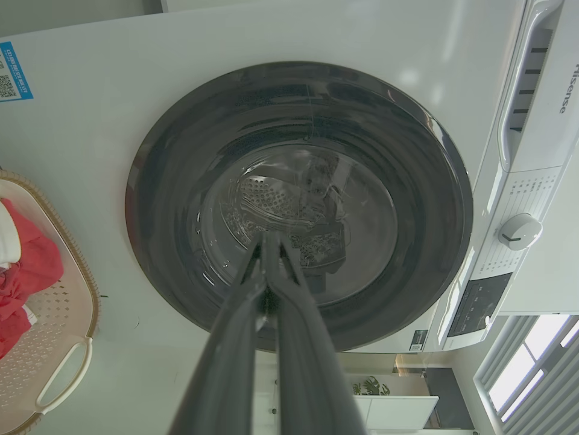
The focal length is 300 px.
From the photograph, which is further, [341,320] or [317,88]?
[341,320]

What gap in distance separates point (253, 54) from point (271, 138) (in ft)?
0.319

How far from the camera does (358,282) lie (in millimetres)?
507

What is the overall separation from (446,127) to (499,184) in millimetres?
122

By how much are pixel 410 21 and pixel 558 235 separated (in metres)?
0.419

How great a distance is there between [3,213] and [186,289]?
280mm

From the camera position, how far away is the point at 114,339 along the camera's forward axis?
64.0cm

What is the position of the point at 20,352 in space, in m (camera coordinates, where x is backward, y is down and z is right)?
(-0.400, 0.210, -0.417)

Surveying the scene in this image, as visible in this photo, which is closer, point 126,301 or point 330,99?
point 330,99

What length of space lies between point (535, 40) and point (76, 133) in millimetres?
565

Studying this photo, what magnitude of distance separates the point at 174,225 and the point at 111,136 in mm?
148

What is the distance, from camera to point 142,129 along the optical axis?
37.8 cm

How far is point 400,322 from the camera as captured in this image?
1.628 ft

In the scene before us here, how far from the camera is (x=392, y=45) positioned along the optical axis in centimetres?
33.3

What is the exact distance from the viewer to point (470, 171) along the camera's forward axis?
15.79 inches

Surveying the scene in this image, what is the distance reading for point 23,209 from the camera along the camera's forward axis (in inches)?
14.16

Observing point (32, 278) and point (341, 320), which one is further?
point (341, 320)

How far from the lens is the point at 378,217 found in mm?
446

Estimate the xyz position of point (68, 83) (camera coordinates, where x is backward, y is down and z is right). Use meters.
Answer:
(-0.351, -0.172, -0.281)

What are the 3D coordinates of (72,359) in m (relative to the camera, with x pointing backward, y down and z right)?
(-0.411, 0.221, -0.336)

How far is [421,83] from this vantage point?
35.2cm
